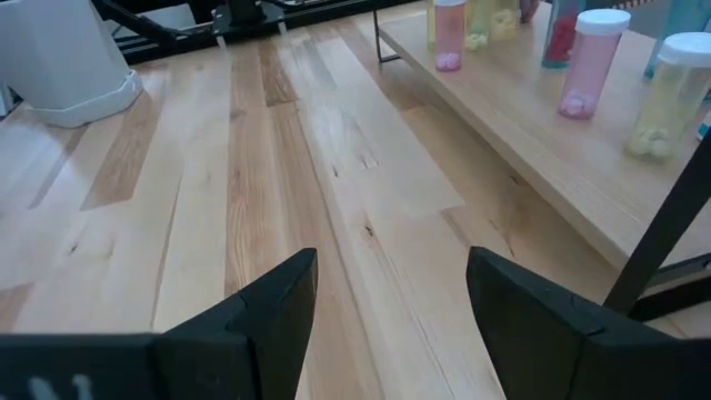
distance from fingertips to the small yellow bottle seen at [680, 87]? Roughly is fine.
178 millimeters, roughly.

vertical offset, wrist-cam image, gripper line to the pink bottle seen at [442, 45]
Roughly is fine.
Shift 74 millimeters up to line up.

Can you tell how far the pink bottle seen at [442, 45] is from the camera? Roughly is fine.
Roughly 312 millimeters.

Would lining up on the pink bottle seen at [442, 45] mean heading right? (Y/N)
Y

